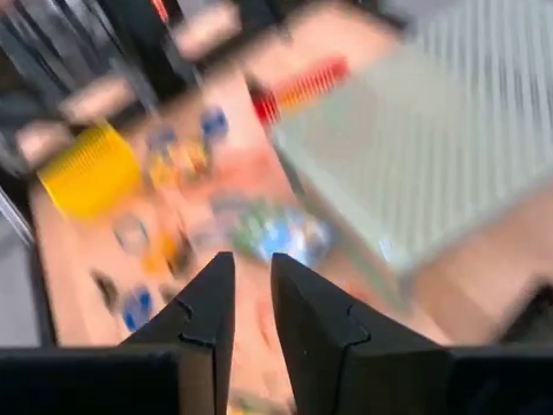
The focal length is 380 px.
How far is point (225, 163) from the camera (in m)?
0.609
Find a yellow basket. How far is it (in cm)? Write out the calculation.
Pixel: (91, 178)
Edges: (53, 200), (129, 146)
Apparent span = sqrt((129 - 53)^2 + (200 - 146)^2) = 93 px
Physical span: about 15.7 cm
Distance from the camera = focal length * physical span / apparent span = 380 * 15.7 / 93 = 64.2 cm
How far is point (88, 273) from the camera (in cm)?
58.8
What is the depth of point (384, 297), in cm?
41.9
